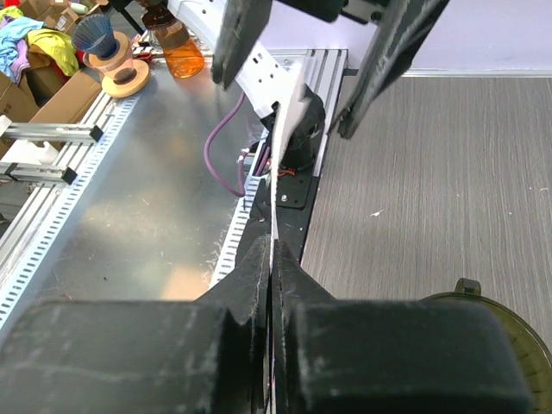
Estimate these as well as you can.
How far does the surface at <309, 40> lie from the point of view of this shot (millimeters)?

approximately 745mm

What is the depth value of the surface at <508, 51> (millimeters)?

approximately 645mm

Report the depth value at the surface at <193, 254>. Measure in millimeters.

approximately 553mm

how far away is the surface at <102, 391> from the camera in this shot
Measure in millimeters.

approximately 29mm

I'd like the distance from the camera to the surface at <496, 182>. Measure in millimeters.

approximately 513mm

